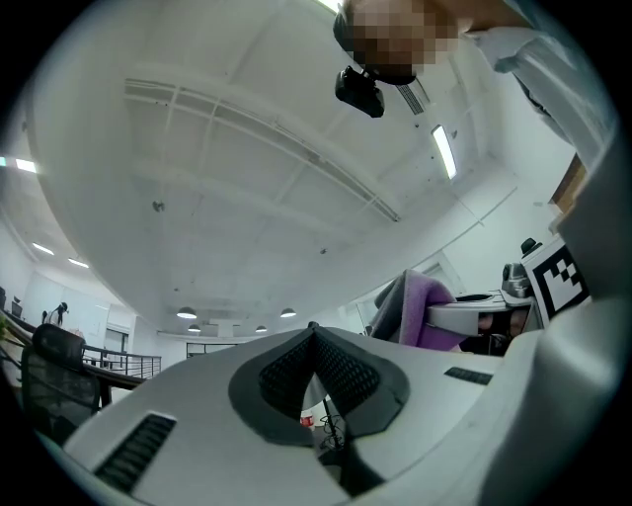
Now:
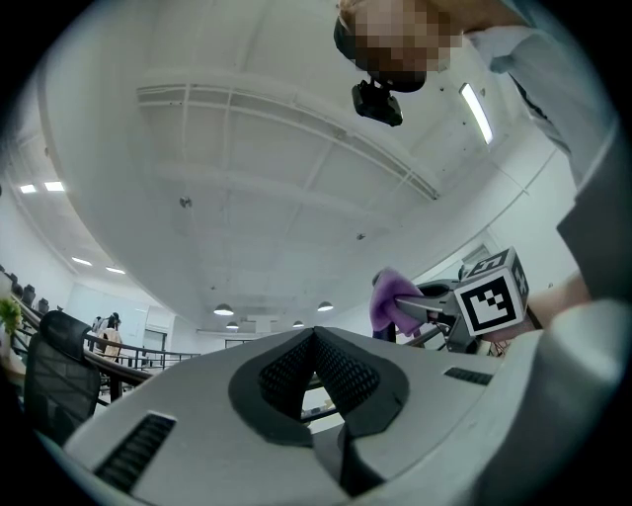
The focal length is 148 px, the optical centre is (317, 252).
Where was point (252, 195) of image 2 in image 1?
[224, 203]
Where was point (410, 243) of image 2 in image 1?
[370, 259]
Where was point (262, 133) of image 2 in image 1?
[240, 147]
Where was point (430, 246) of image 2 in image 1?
[387, 263]
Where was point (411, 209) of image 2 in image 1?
[373, 228]
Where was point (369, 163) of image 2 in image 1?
[338, 186]
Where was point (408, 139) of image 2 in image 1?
[376, 168]
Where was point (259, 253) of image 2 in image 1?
[225, 258]
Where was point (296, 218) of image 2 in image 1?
[265, 229]
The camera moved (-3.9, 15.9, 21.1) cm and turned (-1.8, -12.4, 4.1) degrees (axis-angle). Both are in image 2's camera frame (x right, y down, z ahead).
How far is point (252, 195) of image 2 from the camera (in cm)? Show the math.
Same point in image 1: (224, 203)
Lens distortion: too large to triangulate
Depth by eye: about 245.9 cm
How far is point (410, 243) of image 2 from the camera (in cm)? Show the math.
Same point in image 1: (370, 259)
Lens distortion: too large to triangulate
Depth by eye: about 336.7 cm
